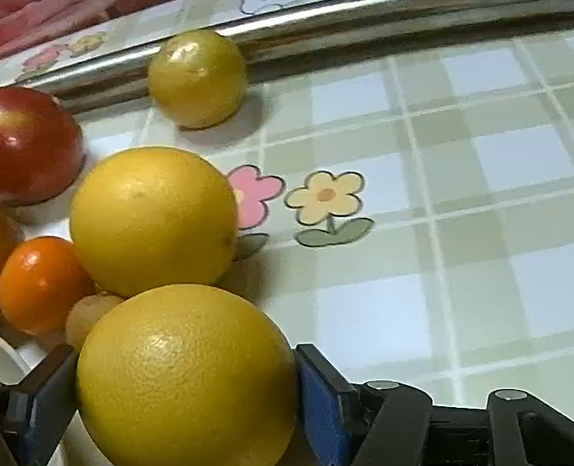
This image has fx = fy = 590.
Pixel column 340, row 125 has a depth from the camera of 10.6 inches.
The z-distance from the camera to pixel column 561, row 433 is 3.2 inches.
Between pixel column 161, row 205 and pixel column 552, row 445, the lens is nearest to pixel column 552, row 445.
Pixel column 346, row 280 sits 8.2 inches from the camera.
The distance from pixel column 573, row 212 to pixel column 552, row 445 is 5.6 inches.
